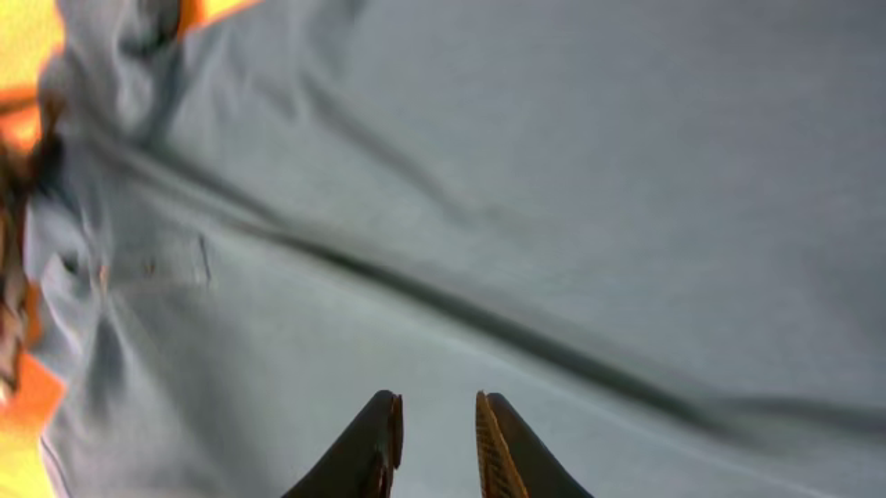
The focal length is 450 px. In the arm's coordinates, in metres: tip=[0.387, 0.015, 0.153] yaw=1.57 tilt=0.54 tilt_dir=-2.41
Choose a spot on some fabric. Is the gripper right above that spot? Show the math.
Fabric: at (429, 199)
Where the gripper would land: (551, 302)
Error right in the picture ≈ -0.074 m
Error up in the picture ≈ 0.057 m
Picture right, in the arm's axes = (cos(yaw), sin(yaw)) = (cos(1.57), sin(1.57)) = (0.001, 1.000)
Picture up, in the arm's axes = (-sin(yaw), cos(yaw)) = (-1.000, 0.001)
Move = error right × picture right + error up × picture up = -0.074 × (0.001, 1.000) + 0.057 × (-1.000, 0.001) = (-0.057, -0.074) m
New position = tip + move = (0.387, 0.015) + (-0.057, -0.074) = (0.330, -0.059) m
Length of the move = √((-0.057)² + (-0.074)²) = 0.093 m
Lined up (within 0.02 m)? 0.093 ≥ 0.02, so no
